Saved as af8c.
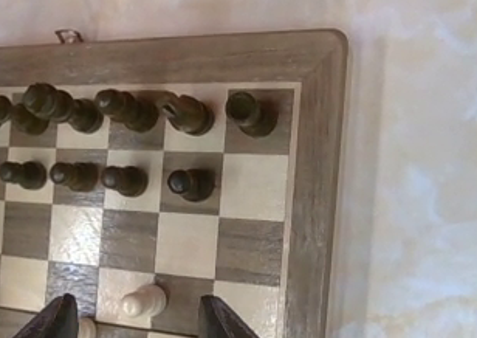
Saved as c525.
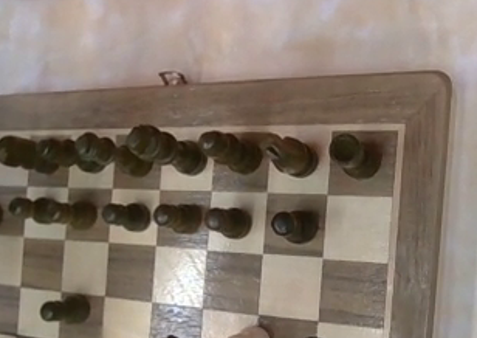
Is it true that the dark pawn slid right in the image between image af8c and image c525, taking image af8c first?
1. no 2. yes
2. yes
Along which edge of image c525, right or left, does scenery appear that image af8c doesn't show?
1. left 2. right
1. left
